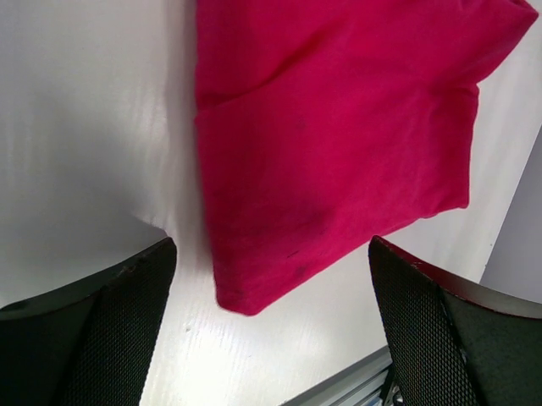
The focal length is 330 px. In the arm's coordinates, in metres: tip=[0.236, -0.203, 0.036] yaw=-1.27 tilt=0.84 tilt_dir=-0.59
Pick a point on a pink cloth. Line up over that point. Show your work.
Pink cloth: pixel (337, 105)
Spot straight below the gripper: (269, 244)
Error right in the picture ≈ 0.047 m
Error up in the picture ≈ 0.057 m
Picture right, in the arm's axes = (cos(yaw), sin(yaw)) = (cos(-1.27), sin(-1.27)) = (0.296, -0.955)
Picture up, in the arm's axes = (-sin(yaw), cos(yaw)) = (0.955, 0.296)
Move = error right · picture right + error up · picture up = 0.047 · (0.296, -0.955) + 0.057 · (0.955, 0.296) = (0.068, -0.028) m
Target = tip + move = (0.236, -0.203) + (0.068, -0.028) = (0.304, -0.231) m
Length of the move = √(0.068² + (-0.028)²) = 0.074 m
Lined up before moving (within 0.02 m)? 0.074 ≥ 0.02, so no
